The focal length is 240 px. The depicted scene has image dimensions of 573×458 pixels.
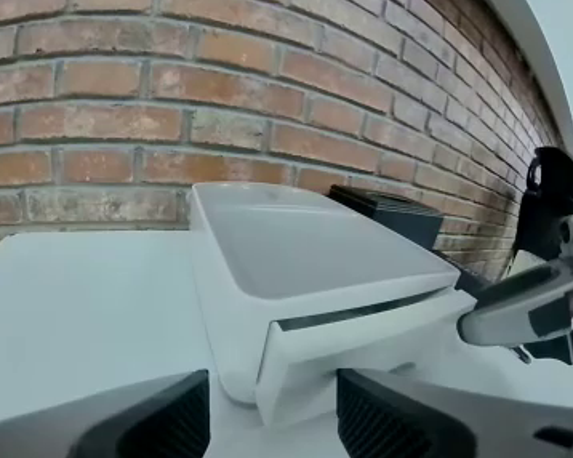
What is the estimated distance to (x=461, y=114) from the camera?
52.4cm

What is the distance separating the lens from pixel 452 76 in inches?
18.44

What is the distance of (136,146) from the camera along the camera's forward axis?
28.9 cm

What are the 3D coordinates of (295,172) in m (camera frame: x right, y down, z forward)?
(0.015, -0.096, 0.403)

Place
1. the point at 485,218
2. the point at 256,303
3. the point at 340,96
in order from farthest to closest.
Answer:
the point at 485,218 → the point at 340,96 → the point at 256,303

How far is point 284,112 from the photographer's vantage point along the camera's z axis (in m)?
0.36

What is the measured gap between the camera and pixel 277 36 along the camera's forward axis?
0.31 metres

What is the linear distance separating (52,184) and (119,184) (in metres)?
0.10

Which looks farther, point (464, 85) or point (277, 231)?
point (464, 85)

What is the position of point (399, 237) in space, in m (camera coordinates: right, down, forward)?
(0.117, 0.008, 0.239)

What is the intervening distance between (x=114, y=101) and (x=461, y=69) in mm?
723

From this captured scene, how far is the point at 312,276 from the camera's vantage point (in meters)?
0.13

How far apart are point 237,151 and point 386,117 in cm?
29.6

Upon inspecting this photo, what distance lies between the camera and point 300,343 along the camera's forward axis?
97 millimetres

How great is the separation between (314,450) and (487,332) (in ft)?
0.46

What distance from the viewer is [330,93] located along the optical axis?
37.6cm

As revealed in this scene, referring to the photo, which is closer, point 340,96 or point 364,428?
point 364,428

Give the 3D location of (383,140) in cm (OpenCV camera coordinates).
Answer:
(19.0, -17.7, 45.3)

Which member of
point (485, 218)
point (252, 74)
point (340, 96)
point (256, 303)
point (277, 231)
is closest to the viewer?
point (256, 303)

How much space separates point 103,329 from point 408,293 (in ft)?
0.74

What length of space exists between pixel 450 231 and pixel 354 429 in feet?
2.59

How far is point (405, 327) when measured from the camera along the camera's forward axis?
11.1 cm
